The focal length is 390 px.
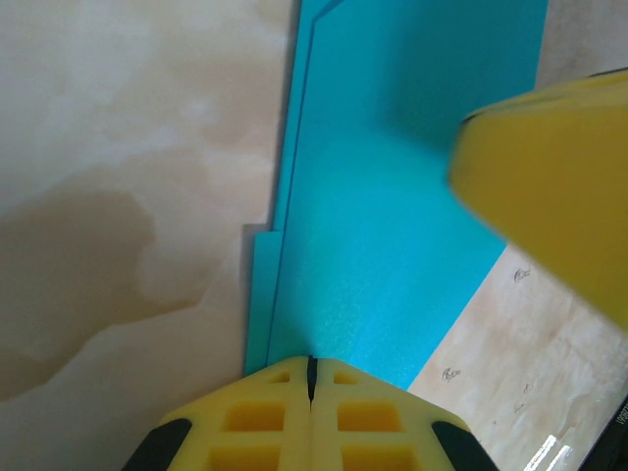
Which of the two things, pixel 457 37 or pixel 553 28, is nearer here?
pixel 457 37

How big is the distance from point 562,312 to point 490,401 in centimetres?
6.9

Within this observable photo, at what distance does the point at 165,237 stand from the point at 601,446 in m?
0.408

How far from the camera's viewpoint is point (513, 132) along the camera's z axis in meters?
0.060

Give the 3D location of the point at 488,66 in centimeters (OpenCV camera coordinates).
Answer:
(5.2, -5.0, 11.0)

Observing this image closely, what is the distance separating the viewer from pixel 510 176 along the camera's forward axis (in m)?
0.062

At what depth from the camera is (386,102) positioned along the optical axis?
0.089 meters

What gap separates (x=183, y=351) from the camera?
7.4 cm

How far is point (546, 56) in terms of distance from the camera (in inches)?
5.17

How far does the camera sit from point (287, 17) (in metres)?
0.072

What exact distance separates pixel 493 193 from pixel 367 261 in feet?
0.130

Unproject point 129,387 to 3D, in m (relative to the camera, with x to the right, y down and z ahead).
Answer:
(-0.032, 0.027, 0.069)

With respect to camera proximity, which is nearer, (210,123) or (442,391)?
(210,123)

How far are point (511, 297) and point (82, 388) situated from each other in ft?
0.500

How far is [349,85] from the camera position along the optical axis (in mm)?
82

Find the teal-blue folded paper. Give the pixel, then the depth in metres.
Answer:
[392,195], 0.098 metres

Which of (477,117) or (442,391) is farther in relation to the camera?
(442,391)

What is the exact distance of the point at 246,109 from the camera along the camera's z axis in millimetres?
71
